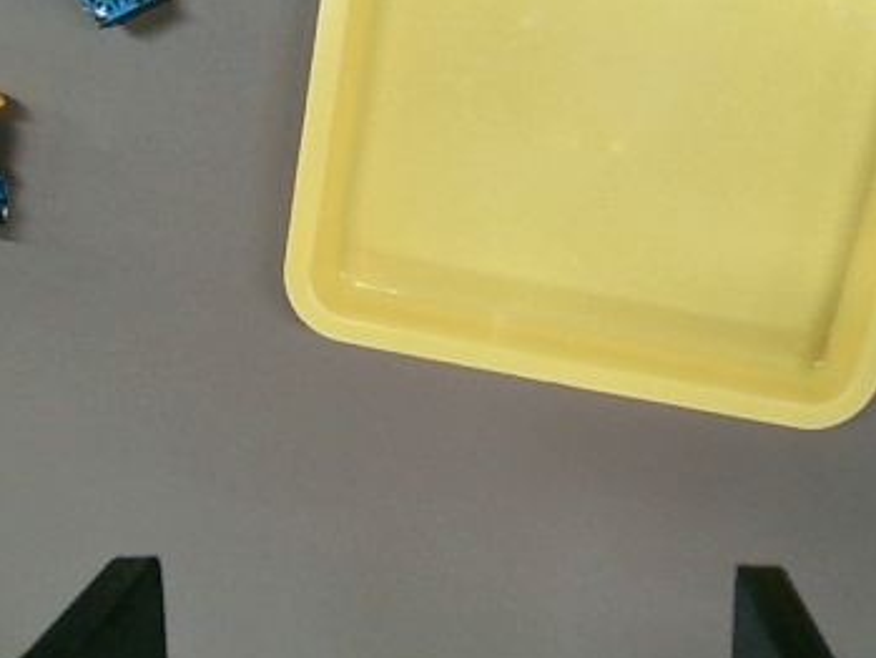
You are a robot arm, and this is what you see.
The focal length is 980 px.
**Question:** how should the end effector move to reach the yellow tray at pixel <631, 129>, relative to itself
Measure in centimetres. A rough figure will do.
**Answer:** right: 7, then up: 7, then forward: 38

